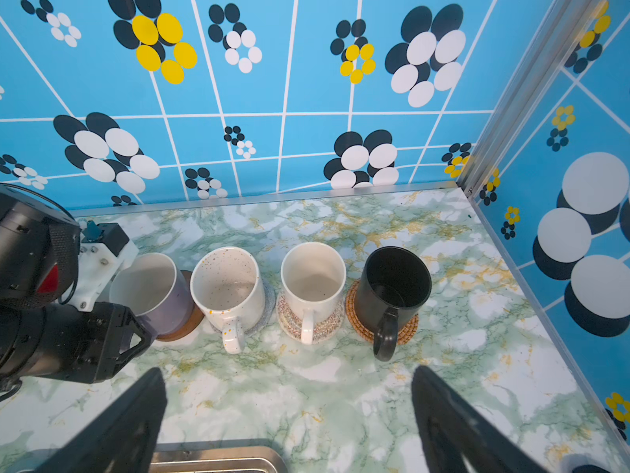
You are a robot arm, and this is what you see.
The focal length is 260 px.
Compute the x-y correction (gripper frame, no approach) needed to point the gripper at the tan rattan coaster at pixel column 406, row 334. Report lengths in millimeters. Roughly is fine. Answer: The in-plane displacement from the gripper axis to the tan rattan coaster at pixel column 406, row 334 amounts to 179 millimeters to the right and 207 millimeters down.
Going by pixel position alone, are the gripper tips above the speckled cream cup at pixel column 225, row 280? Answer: No.
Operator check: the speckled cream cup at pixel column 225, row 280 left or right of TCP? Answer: In this image, the speckled cream cup at pixel column 225, row 280 sits on the gripper's left.
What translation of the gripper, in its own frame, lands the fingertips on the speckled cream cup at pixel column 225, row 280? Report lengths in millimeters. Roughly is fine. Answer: The hand-frame displacement from the fingertips to the speckled cream cup at pixel column 225, row 280 is 90 millimeters to the left, 165 millimeters down and 282 millimeters forward.
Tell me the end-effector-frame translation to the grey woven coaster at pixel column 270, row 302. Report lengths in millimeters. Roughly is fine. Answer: The hand-frame displacement from the fingertips to the grey woven coaster at pixel column 270, row 302 is 19 millimeters to the left, 196 millimeters down and 267 millimeters forward.
